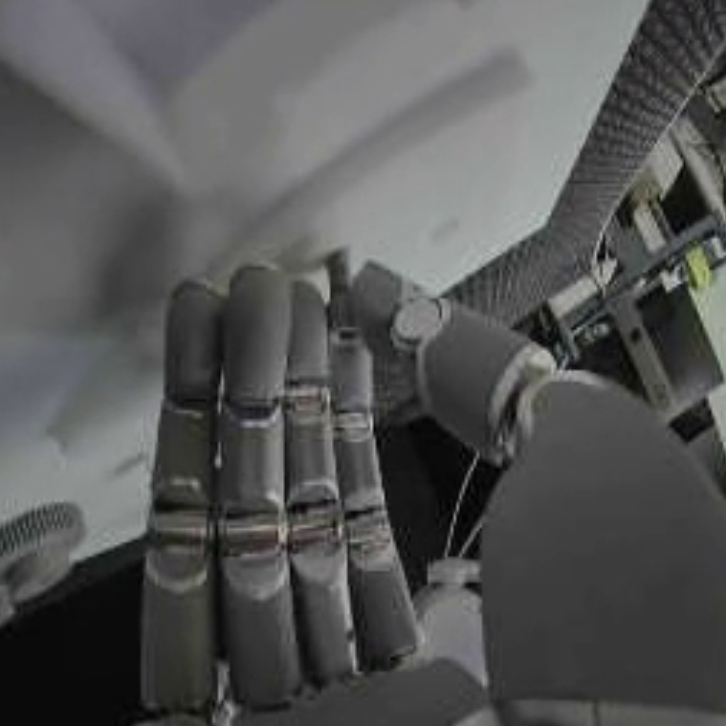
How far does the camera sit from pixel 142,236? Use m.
0.080 meters
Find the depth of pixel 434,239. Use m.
0.168 meters
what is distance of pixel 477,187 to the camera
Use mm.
148 millimeters
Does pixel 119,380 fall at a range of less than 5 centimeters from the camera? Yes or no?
no
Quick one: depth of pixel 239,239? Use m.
0.102 meters
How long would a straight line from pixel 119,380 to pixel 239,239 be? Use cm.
5.7 centimeters
